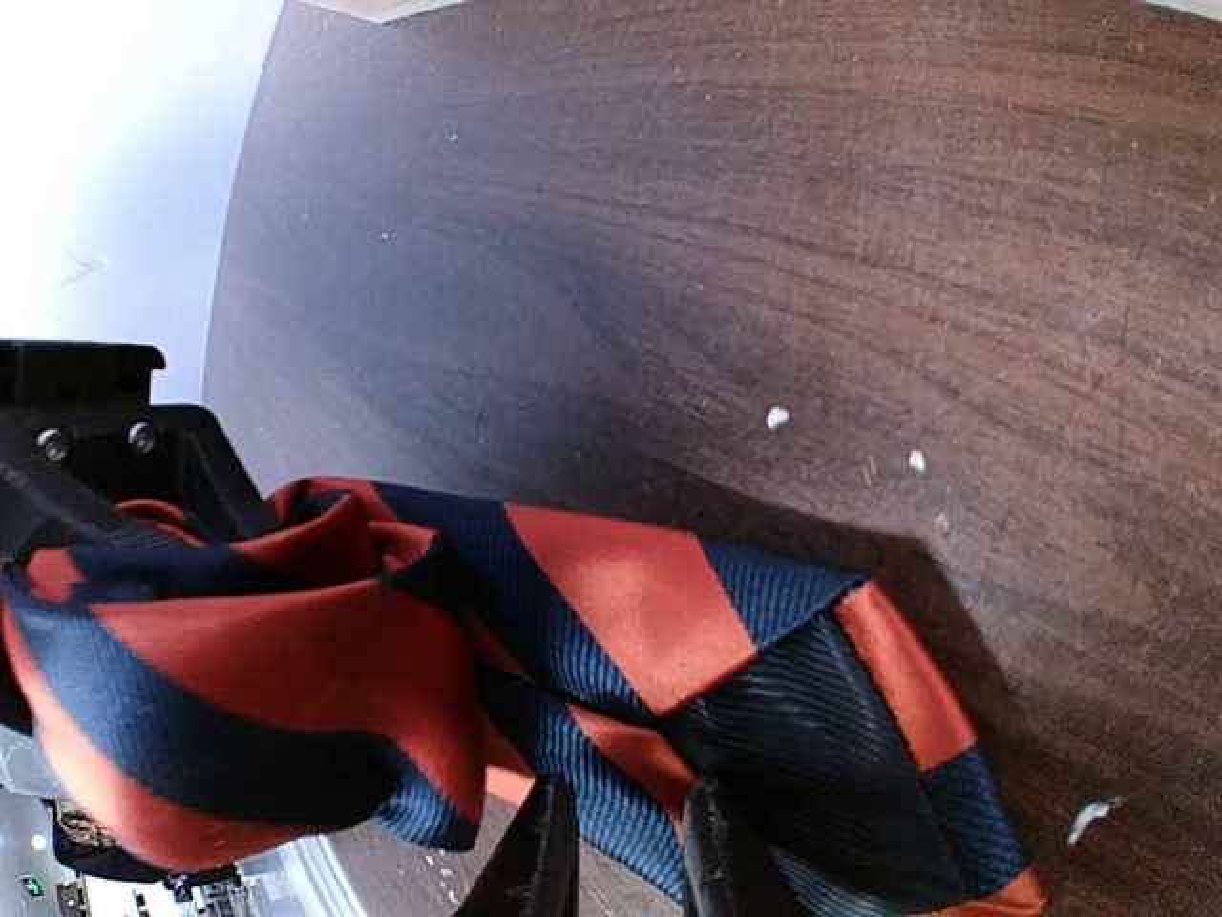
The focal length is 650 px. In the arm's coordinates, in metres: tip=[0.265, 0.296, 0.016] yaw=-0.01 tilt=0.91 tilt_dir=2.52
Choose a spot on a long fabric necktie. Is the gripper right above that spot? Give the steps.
Long fabric necktie: pixel (405, 654)
Spot straight below the gripper: (630, 801)
Error right in the picture ≈ -0.011 m
Error up in the picture ≈ 0.027 m
Picture right, in the arm's axes = (cos(yaw), sin(yaw)) = (cos(-0.01), sin(-0.01)) = (1.000, -0.010)
Picture up, in the arm's axes = (-sin(yaw), cos(yaw)) = (0.010, 1.000)
Move = error right × picture right + error up × picture up = -0.011 × (1.000, -0.010) + 0.027 × (0.010, 1.000) = (-0.011, 0.027) m
Goal = tip + move = (0.265, 0.296) + (-0.011, 0.027) = (0.254, 0.323) m
Length of the move = √((-0.011)² + 0.027²) = 0.029 m
Lined up (within 0.02 m)? 0.029 ≥ 0.02, so no
